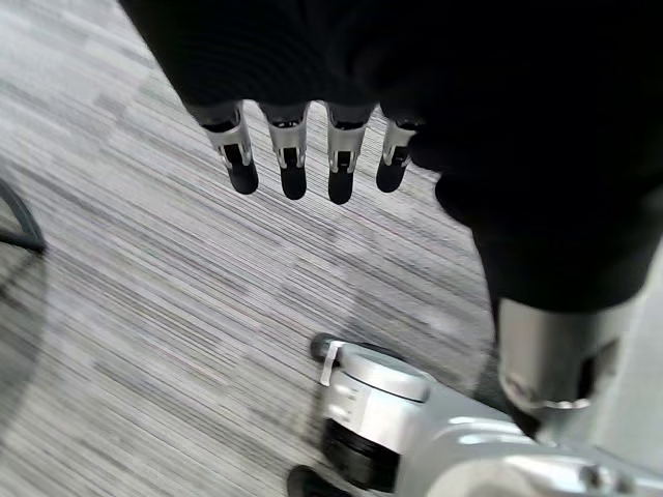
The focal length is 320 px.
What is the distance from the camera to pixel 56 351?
0.60 meters

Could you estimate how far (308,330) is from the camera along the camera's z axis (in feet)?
1.98

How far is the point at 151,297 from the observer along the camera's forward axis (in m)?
0.61

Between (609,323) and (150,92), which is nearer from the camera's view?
(609,323)

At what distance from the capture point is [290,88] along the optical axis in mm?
77

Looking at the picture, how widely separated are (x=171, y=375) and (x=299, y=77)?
649 mm

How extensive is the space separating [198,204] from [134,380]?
1.137 ft

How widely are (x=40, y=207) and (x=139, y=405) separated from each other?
424 mm

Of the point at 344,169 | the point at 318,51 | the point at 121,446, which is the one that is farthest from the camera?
the point at 121,446

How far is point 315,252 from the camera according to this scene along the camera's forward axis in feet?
2.05

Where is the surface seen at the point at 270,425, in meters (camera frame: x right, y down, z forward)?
(-0.122, 0.284, 0.586)

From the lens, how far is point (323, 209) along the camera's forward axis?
63.5 cm

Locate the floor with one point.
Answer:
(125,312)

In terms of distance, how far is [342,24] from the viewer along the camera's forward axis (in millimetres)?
54

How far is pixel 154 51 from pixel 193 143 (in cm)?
65.7

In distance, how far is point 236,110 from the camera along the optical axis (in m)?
0.11

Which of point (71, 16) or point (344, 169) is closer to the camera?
point (344, 169)

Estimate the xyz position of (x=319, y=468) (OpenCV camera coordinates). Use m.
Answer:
(-0.034, 0.355, 0.576)
